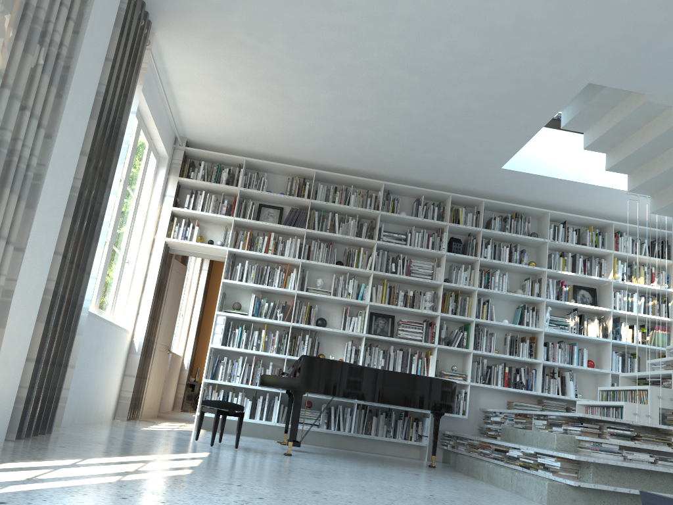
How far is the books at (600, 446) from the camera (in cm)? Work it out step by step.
Edges: (576, 445), (619, 447)
True span ≈ 33.6 cm
Apparent span = √((619 − 576)² + (447 − 445)²) = 43 px
Focal length ≈ 580 px
Depth = focal length × true span / apparent span = 580 × 33.6 / 43 = 453.2 cm
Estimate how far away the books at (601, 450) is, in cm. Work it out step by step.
Edges: (577, 447), (620, 452)
True span ≈ 33.5 cm
Apparent span = √((620 − 577)² + (452 − 447)²) = 43 px
Depth = focal length × true span / apparent span = 580 × 33.5 / 43 = 451.9 cm
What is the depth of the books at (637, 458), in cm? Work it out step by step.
Edges: (623, 456), (654, 460)
True span ≈ 24.4 cm
Apparent span = √((654 − 623)² + (460 − 456)²) = 31 px
Depth = focal length × true span / apparent span = 580 × 24.4 / 31 = 456.5 cm
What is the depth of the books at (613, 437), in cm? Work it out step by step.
Edges: (599, 436), (632, 438)
True span ≈ 27.1 cm
Apparent span = √((632 − 599)² + (438 − 436)²) = 33 px
Depth = focal length × true span / apparent span = 580 × 27.1 / 33 = 476.3 cm
